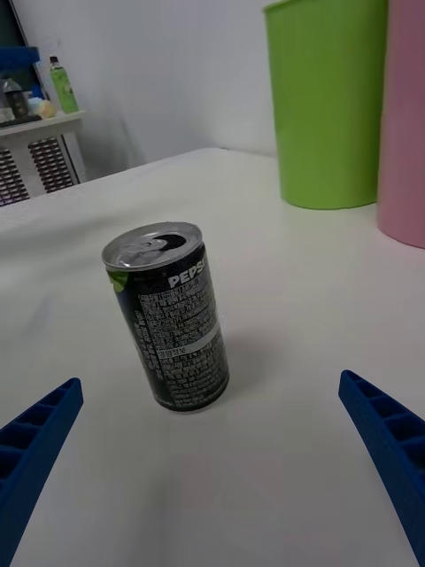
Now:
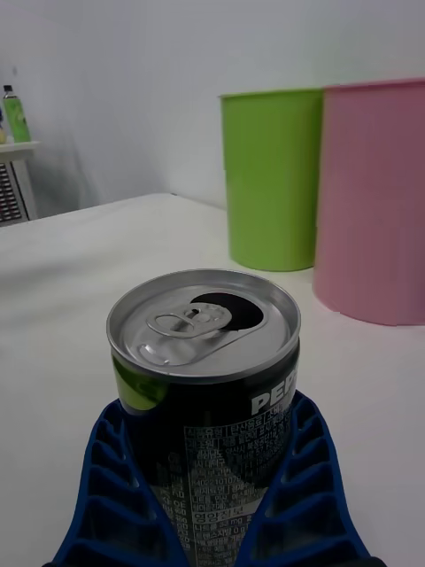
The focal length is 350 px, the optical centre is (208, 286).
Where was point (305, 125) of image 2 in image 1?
[365, 25]
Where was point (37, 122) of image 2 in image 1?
[84, 93]
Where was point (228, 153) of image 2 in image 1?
[275, 78]
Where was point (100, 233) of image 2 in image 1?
[146, 189]
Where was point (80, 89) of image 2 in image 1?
[121, 50]
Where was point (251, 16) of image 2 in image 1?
out of view
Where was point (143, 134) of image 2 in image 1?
[186, 86]
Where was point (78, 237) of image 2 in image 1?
[124, 194]
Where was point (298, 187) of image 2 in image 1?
[357, 107]
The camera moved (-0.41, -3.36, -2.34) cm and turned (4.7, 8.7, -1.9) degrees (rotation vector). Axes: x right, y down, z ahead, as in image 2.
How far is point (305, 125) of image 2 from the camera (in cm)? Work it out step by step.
Same point in image 1: (365, 25)
Lens distortion: small
With the camera's turn undone = (365, 25) rotated by (-4.7, -8.7, 1.9) degrees = (306, 83)
Shift in y = 83 - 125 = -42 px
Pixels from centre = 83 - 286 = -203 px
Depth = (focal length * move down - pixels from centre * move ahead) / shift = (350 * (-3.36) - (-203) * (-2.34)) / (-42) = (-1176 - 475.02) / (-42) = -1651.02 / (-42) = 39.3 cm
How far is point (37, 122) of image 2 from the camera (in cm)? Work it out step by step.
Same point in image 1: (84, 93)
Lens distortion: small
With the camera's turn undone = (84, 93) rotated by (-4.7, -8.7, 1.9) degrees = (34, 113)
Shift in y = 113 - 122 = -9 px, too small to triangulate
Depth ≈ 174.6 cm
